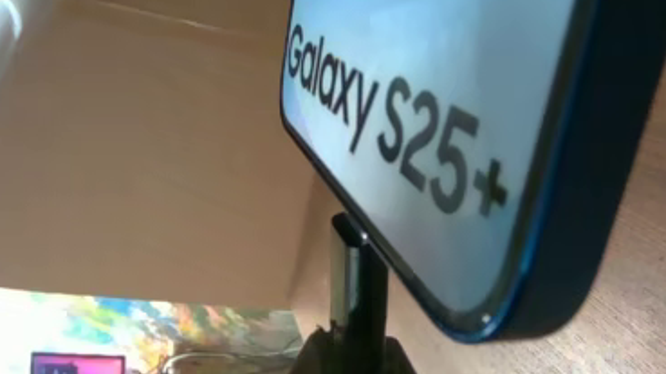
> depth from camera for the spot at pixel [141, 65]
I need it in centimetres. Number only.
77.1
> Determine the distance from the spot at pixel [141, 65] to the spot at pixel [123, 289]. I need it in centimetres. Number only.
31.5
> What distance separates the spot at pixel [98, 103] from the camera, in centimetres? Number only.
77.2
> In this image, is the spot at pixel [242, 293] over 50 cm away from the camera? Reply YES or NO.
YES.
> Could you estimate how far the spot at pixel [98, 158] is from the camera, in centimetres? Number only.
79.0
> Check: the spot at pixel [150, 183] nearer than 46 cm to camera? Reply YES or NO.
NO.
